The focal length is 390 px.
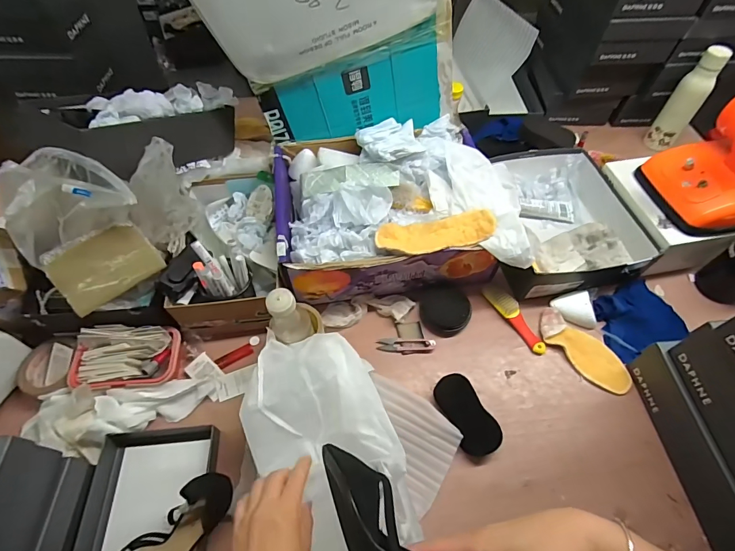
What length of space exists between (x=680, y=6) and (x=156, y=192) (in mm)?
1039

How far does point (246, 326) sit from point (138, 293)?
0.187 m

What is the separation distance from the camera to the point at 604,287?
2.516 feet

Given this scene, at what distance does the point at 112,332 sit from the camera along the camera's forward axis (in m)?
0.634

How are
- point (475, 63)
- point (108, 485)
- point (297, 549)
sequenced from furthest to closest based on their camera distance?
point (475, 63) > point (108, 485) > point (297, 549)

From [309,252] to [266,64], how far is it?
12.41 inches

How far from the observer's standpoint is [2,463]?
0.436m

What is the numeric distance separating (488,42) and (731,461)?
37.38 inches

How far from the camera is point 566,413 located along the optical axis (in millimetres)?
643

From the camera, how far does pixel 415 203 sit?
71.4 cm

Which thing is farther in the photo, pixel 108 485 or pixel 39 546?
pixel 108 485

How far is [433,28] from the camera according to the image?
65.3 centimetres

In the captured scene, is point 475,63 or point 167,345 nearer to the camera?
point 167,345

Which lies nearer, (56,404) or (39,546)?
(39,546)

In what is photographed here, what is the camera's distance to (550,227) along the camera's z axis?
2.793 feet

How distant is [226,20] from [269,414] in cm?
56.5

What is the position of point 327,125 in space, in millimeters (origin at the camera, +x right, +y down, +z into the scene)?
(-78, -297, 772)

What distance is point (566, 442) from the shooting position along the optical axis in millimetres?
622

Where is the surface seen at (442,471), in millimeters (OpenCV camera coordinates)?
(111, 291, 578)

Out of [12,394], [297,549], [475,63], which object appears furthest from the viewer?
[475,63]

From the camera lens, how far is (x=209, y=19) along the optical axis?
57.1 cm

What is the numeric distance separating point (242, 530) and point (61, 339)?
0.508 metres

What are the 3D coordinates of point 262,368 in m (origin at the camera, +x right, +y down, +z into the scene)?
(-0.148, 0.131, 0.549)
